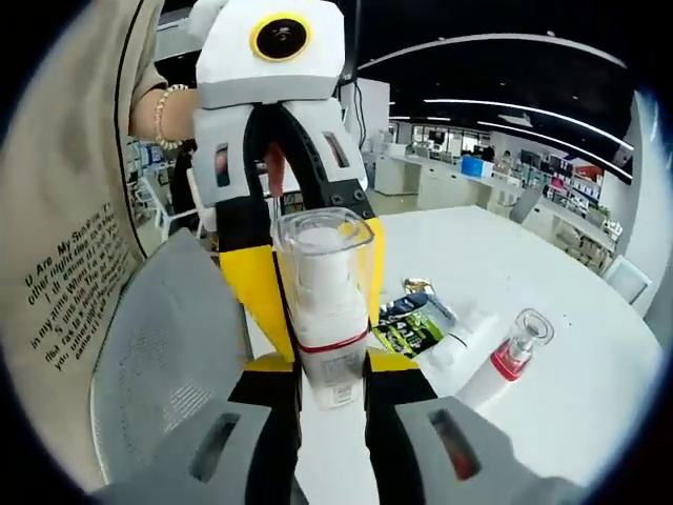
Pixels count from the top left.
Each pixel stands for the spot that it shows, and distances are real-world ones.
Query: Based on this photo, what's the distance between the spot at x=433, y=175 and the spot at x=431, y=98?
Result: About 10.5 feet, straight-line.
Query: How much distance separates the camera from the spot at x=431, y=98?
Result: Looks like 13.4 feet.
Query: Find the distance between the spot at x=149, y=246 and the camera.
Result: That's 6.6 feet.
